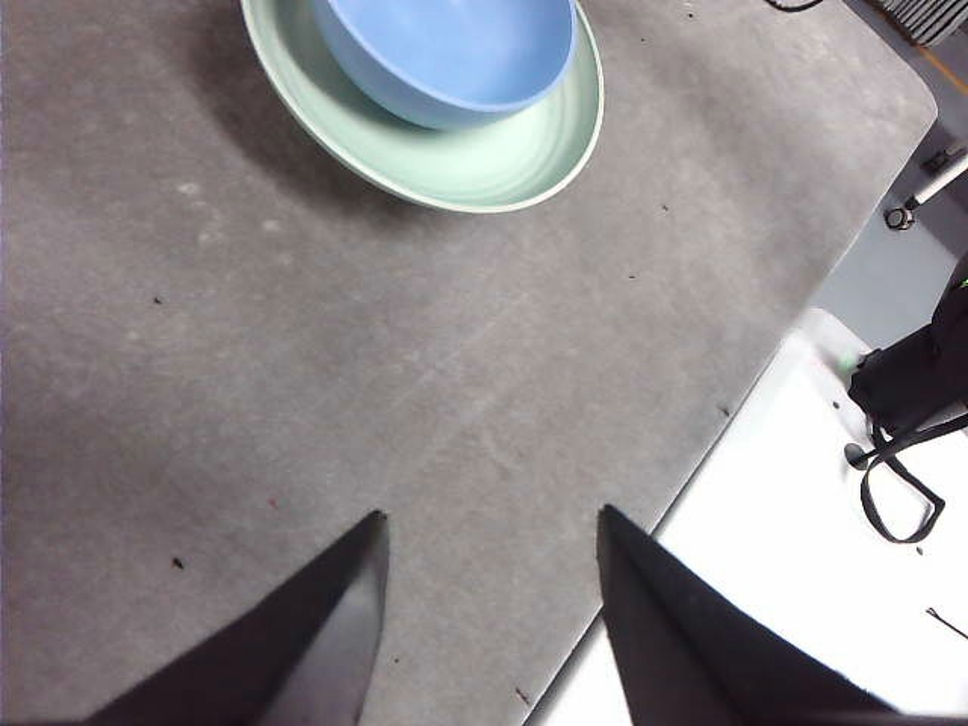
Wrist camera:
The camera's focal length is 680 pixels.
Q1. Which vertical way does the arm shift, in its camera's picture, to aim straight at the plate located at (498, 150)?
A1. up

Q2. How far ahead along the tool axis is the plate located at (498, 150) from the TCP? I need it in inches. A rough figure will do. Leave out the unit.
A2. 13

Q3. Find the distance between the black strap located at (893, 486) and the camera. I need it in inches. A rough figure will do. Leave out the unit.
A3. 18

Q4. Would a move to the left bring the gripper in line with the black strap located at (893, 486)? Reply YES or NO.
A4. NO

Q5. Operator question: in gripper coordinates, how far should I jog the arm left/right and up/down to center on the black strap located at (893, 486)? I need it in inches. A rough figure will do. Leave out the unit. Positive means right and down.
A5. 10, 7

